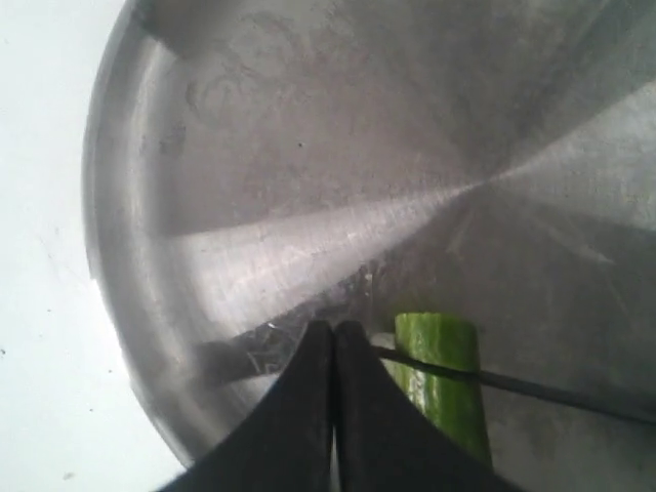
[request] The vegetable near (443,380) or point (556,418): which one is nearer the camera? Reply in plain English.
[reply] Pretty sure it's the vegetable near (443,380).
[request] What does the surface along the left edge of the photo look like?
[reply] White, with a few small specks
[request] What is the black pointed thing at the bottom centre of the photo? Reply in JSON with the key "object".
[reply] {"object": "gripper fingers"}
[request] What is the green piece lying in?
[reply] A round, shiny metal dish
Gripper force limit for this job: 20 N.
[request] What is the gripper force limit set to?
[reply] 20 N
